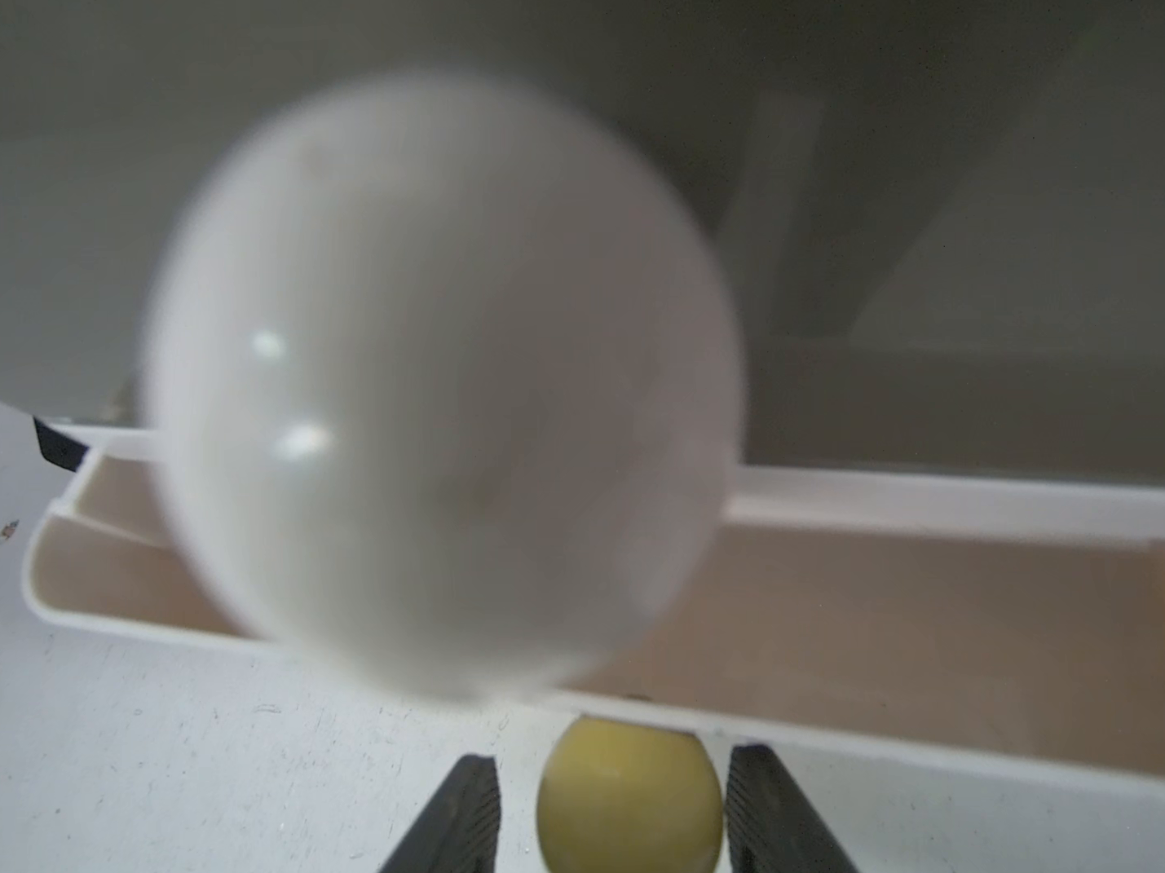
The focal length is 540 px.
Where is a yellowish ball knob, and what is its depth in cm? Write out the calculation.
Position in the image: (632, 792)
Edges: (536, 809), (720, 840)
Size in pixels = √((720 - 536)² + (840 - 809)²) = 187 px
True size ≈ 2.7 cm
Distance = focal length × true size / size in pixels = 540 × 2.7 / 187 = 7.8 cm
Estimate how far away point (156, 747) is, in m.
0.214
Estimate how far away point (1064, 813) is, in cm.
15.4
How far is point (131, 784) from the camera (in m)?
0.210
